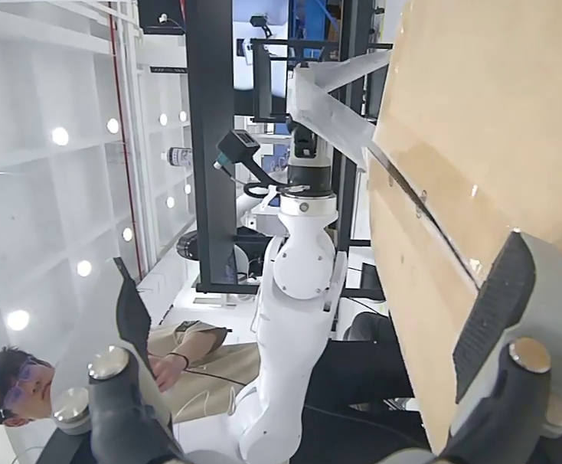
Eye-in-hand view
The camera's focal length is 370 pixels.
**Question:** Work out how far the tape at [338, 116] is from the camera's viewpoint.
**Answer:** 15.8 in.

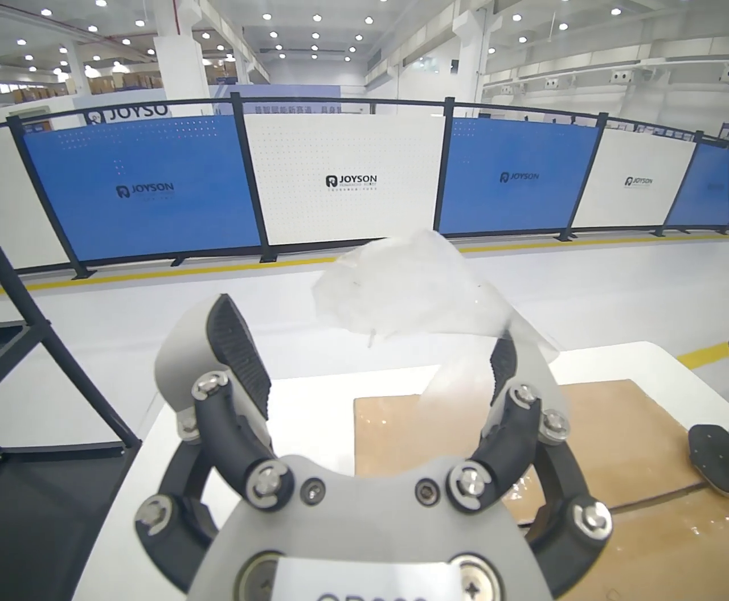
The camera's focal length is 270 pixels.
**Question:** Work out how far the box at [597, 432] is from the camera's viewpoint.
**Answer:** 9.3 in.

